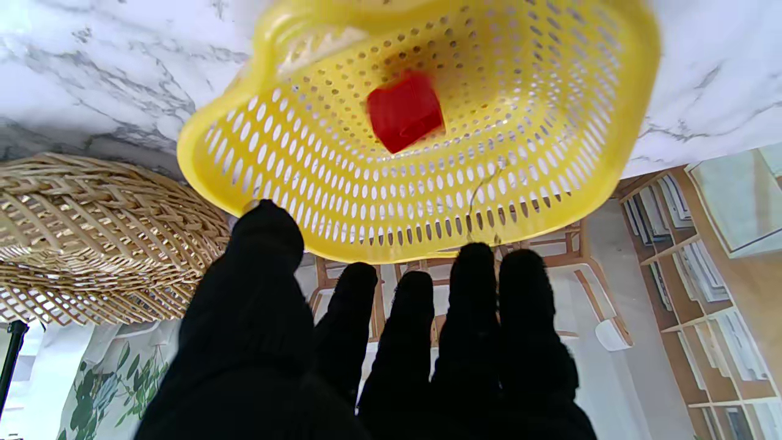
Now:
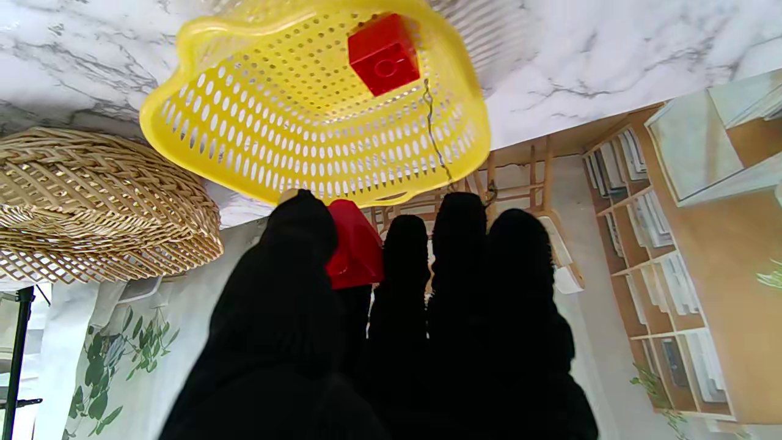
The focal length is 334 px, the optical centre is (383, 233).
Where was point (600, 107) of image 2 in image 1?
[692, 151]
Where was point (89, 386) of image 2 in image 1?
[74, 430]
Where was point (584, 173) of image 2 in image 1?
[623, 218]
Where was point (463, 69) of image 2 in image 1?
[634, 94]
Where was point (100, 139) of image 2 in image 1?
[119, 168]
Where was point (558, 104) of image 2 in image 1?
[648, 146]
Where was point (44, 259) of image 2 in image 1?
[40, 297]
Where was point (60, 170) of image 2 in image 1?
[66, 203]
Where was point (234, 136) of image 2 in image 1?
[283, 171]
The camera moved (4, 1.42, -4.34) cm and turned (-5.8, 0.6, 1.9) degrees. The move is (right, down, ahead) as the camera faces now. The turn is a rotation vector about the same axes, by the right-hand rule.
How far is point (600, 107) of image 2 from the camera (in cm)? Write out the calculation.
In image 1: (692, 151)
Lens distortion: small
With the camera's turn undone = (692, 151) rotated by (5.8, -0.6, -1.9) degrees = (692, 105)
Shift in x = 692 - 600 = 92 px
Pixels from centre = 692 - 383 = 309 px
Depth = (focal length · move right - pixels from centre · move ahead) / shift = (334 · 4 - 309 · (-4.34)) / 92 = (1336 - (-1341.06)) / 92 = 2677.06 / 92 = 29.1 cm
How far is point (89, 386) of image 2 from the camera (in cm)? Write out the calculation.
In image 1: (74, 430)
Lens distortion: too large to triangulate
Estimated depth ≈ 86.6 cm
